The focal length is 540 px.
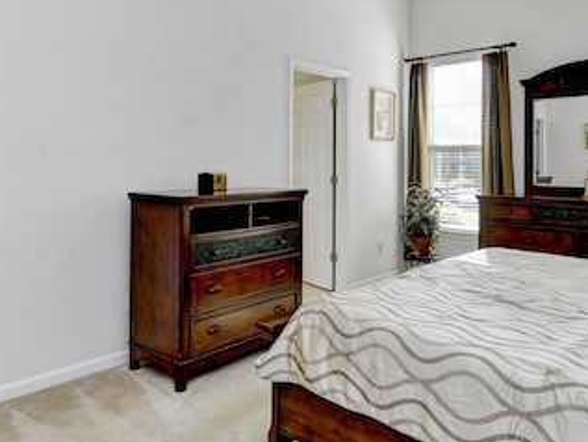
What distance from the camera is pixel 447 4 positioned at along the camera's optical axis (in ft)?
17.4

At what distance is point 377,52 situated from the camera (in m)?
5.25

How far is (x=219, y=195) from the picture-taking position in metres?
3.07

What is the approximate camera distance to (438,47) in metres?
5.42

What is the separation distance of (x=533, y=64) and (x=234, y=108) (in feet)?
9.34

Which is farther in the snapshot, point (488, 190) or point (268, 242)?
point (488, 190)

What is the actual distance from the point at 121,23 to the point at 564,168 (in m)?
3.81

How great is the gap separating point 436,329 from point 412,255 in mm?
3739

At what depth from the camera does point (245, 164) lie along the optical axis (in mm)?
4031

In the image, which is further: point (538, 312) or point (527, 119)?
point (527, 119)

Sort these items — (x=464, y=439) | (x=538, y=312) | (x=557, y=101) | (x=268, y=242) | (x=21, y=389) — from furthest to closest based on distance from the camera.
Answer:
(x=557, y=101)
(x=268, y=242)
(x=21, y=389)
(x=538, y=312)
(x=464, y=439)

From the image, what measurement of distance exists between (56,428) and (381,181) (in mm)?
3759

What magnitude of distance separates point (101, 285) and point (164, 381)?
67cm

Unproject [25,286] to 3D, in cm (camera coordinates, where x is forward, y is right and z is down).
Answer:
(287, -144, 34)

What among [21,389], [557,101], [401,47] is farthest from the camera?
[401,47]

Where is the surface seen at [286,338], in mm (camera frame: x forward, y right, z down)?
(2176, -33, 449)

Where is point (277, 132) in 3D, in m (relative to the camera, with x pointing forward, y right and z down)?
(4.27, -0.14, -0.73)

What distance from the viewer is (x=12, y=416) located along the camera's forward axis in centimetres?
267

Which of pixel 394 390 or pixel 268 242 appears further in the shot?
pixel 268 242

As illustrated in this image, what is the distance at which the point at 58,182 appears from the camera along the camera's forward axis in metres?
2.92

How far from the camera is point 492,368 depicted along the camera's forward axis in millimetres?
1632

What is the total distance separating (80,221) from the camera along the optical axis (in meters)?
3.05

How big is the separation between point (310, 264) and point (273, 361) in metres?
3.30
